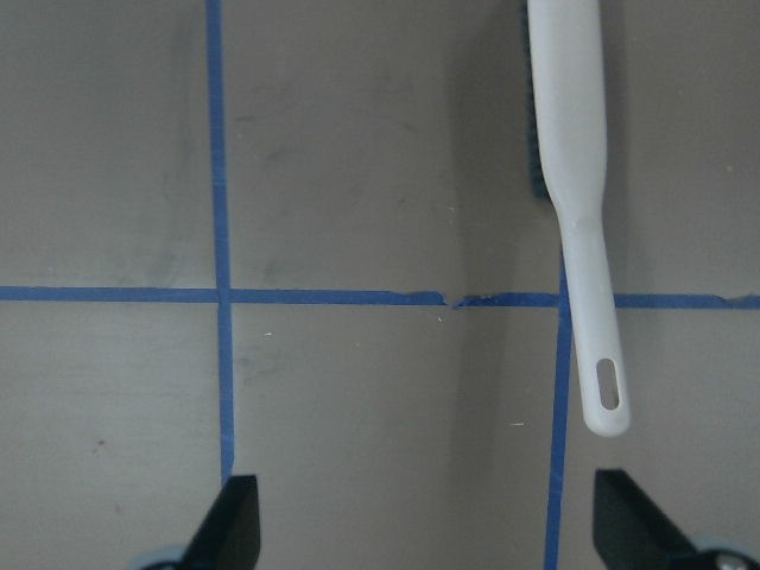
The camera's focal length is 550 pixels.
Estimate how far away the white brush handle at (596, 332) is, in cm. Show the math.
True size ≈ 12.2 cm
Endpoints: (582, 219), (609, 436)
Apparent size = sqrt((609 - 582)^2 + (436 - 219)^2) = 219 px
Depth = focal length * true size / apparent size = 550 * 12.2 / 219 = 30.6 cm
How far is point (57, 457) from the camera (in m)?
0.404
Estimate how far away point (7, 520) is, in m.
0.411
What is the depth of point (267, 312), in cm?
38.7
